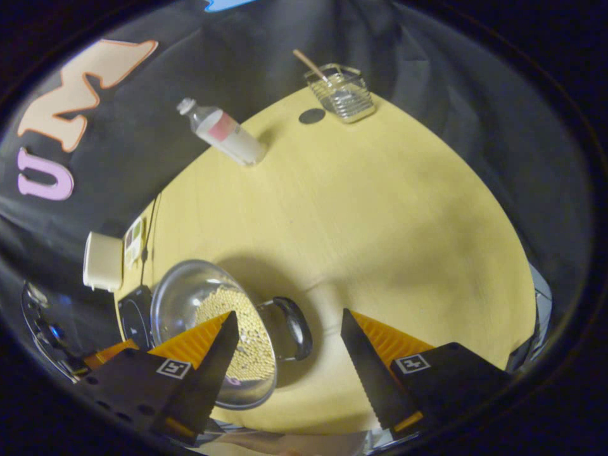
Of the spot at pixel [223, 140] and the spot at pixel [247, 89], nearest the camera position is the spot at pixel [223, 140].
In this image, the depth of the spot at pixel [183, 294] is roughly 10.9 in.
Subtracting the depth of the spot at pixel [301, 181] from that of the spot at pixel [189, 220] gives 3.8 in.
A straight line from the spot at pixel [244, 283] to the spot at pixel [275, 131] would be 13.6 in long.
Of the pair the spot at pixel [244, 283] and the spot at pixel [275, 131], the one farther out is the spot at pixel [275, 131].
